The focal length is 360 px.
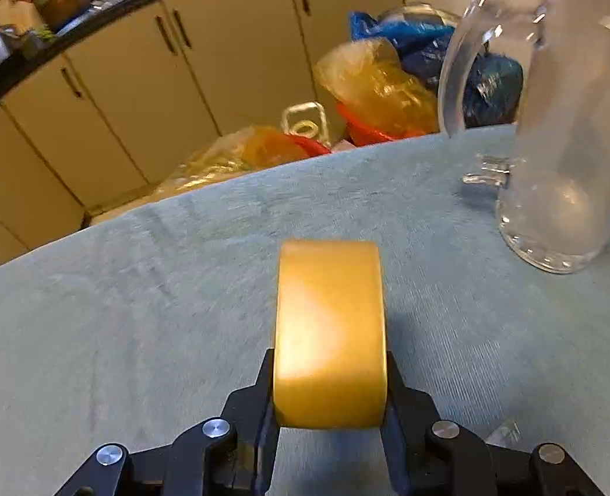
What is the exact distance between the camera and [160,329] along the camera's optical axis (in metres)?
0.215

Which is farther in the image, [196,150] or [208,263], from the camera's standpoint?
[196,150]

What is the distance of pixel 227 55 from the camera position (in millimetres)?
997

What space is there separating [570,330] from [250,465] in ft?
0.626

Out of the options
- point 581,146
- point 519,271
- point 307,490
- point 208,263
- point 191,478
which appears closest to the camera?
point 191,478

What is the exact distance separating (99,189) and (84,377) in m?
1.390

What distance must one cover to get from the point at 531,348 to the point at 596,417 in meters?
0.060

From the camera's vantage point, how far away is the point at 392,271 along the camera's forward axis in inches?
8.16

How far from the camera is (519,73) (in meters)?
0.498

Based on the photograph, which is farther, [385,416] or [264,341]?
[264,341]

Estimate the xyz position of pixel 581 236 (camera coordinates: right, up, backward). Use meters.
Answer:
(0.167, 0.009, -0.169)

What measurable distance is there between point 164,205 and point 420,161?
0.677 feet

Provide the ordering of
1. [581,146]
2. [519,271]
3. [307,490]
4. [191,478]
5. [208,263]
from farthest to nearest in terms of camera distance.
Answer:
[208,263]
[519,271]
[307,490]
[581,146]
[191,478]

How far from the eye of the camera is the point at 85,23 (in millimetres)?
793

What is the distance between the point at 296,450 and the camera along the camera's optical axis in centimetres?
16.1

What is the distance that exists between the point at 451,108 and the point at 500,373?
143mm

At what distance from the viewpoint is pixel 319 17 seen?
3.039ft

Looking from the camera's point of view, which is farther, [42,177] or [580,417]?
[42,177]

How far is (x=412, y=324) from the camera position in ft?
0.613

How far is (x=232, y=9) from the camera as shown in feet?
2.852

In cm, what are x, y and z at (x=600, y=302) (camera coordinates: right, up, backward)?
(18.4, -3.2, -16.4)

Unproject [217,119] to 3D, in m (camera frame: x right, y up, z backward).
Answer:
(-0.314, 0.460, -1.191)

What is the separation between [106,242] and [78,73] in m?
1.042
